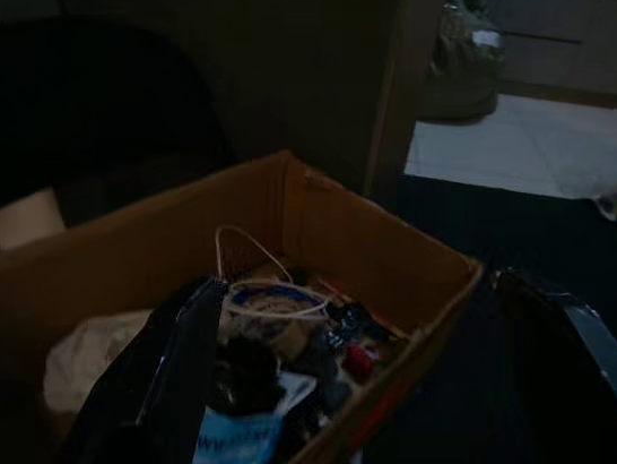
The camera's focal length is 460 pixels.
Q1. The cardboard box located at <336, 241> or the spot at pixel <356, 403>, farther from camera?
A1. cardboard box located at <336, 241>

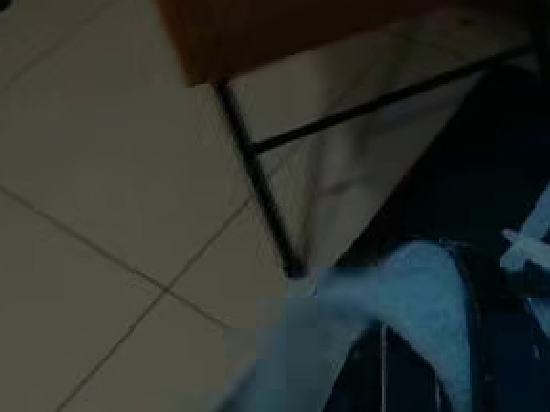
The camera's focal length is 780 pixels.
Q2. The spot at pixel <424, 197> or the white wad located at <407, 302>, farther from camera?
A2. spot at pixel <424, 197>

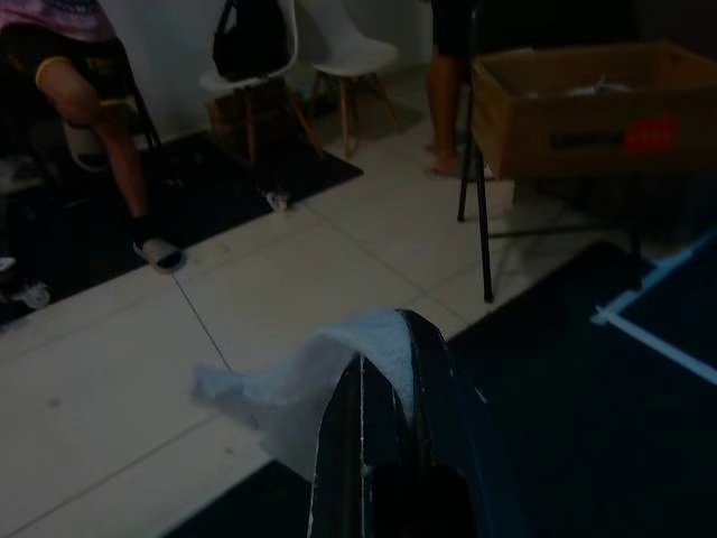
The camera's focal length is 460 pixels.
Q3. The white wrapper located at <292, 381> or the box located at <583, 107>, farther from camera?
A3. box

